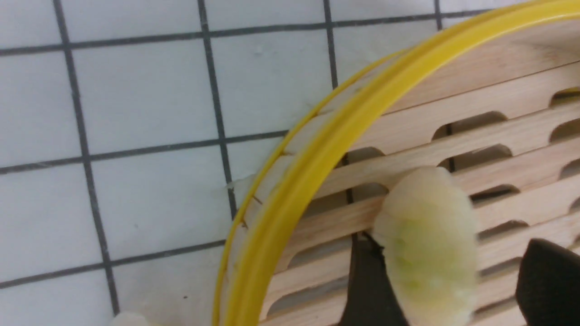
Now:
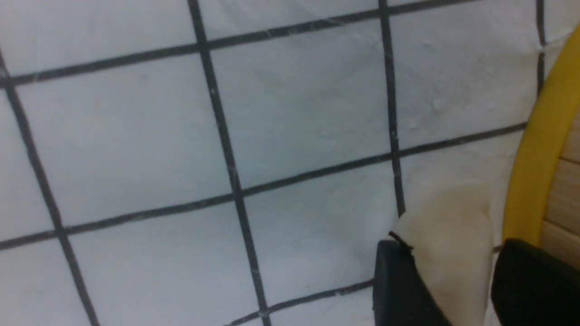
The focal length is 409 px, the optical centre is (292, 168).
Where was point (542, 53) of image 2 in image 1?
[232, 188]
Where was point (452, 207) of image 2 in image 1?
[166, 310]
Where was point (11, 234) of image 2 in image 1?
out of view
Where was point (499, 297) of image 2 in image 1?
on the gripper
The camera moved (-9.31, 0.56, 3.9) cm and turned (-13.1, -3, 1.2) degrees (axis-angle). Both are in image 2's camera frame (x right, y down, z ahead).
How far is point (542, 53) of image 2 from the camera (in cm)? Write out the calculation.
Match in image 1: (232, 188)
Lens distortion: small
With the camera's turn undone = (232, 188) rotated by (13.1, 3, -1.2) degrees = (253, 95)
Parallax in x = 253 - 542 = -289 px
Pixels from centre = 253 - 292 = -39 px
Depth = (focal length * move right - pixels from centre * move ahead) / parallax = (409 * (-9.31) - (-39) * 3.9) / (-289) = (-3807.79 - (-152.1)) / (-289) = -3655.69 / (-289) = 12.6 cm
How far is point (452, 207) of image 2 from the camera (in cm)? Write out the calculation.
Match in image 1: (166, 310)
Lens distortion: small
With the camera's turn undone = (166, 310) rotated by (13.1, 3, -1.2) degrees = (197, 212)
Parallax in x = 197 - 452 = -255 px
Pixels from centre = 197 - 292 = -95 px
Depth = (focal length * move right - pixels from centre * move ahead) / parallax = (409 * (-9.31) - (-95) * 3.9) / (-255) = (-3807.79 - (-370.5)) / (-255) = -3437.29 / (-255) = 13.5 cm
